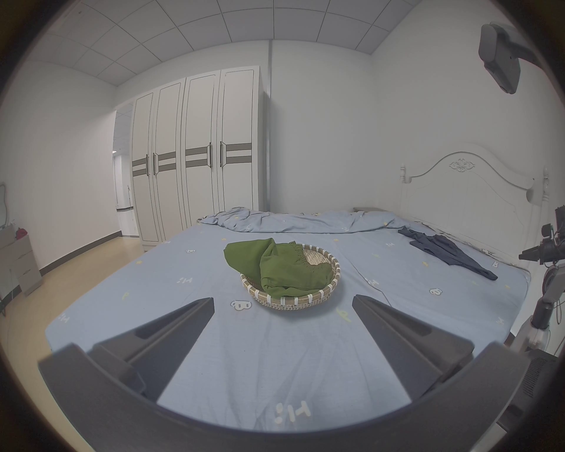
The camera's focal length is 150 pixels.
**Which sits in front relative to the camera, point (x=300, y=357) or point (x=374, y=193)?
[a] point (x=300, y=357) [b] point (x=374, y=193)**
a

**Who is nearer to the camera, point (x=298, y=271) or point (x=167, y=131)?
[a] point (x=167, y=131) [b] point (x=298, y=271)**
b

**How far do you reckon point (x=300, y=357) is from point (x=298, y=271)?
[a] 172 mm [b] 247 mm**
a

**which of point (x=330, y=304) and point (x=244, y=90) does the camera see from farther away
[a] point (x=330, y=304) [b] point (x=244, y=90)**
b

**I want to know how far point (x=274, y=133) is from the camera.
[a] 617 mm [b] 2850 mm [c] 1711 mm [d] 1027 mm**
c

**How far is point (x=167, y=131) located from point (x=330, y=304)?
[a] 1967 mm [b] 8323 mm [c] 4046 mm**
a

